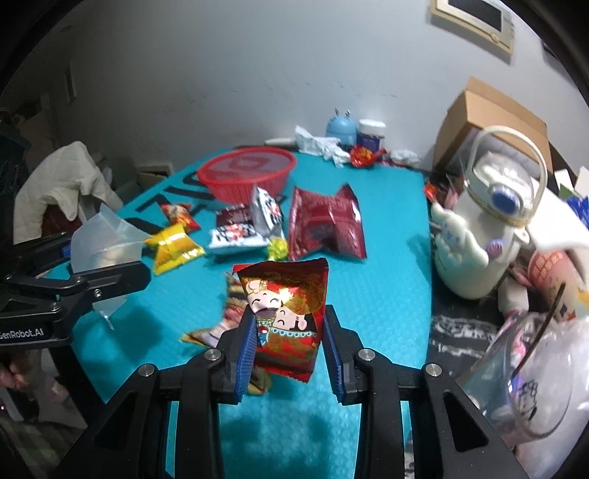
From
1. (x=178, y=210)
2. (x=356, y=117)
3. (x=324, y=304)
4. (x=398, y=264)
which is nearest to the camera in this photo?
(x=324, y=304)

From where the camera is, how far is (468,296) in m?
0.201

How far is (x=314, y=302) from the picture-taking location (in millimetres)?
108

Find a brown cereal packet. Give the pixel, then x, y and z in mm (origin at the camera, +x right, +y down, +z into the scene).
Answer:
(230, 313), at (-46, 47, 164)

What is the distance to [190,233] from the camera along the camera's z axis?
33.1 centimetres

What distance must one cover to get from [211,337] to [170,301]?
11.8 cm

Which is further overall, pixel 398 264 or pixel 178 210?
pixel 178 210

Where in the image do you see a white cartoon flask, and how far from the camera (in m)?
[478, 236], 0.162 m

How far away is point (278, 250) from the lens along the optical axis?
0.865ft

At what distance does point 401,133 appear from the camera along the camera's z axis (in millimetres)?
494

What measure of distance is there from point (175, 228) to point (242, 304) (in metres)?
0.176

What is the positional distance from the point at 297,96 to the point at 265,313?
2.117 ft

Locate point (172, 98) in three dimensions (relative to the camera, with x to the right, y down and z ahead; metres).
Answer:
(-0.486, -0.630, 0.682)

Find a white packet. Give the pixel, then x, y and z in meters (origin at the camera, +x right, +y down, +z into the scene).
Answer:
(237,238), at (-0.064, -0.016, 0.272)

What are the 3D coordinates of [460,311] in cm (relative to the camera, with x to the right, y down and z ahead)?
(20.1, 7.1, 20.5)

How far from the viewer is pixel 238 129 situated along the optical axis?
0.689m

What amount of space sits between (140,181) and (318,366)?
1364mm

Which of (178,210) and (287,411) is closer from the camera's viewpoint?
(287,411)

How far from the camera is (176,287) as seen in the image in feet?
0.828

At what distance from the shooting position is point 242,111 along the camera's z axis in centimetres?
63.7
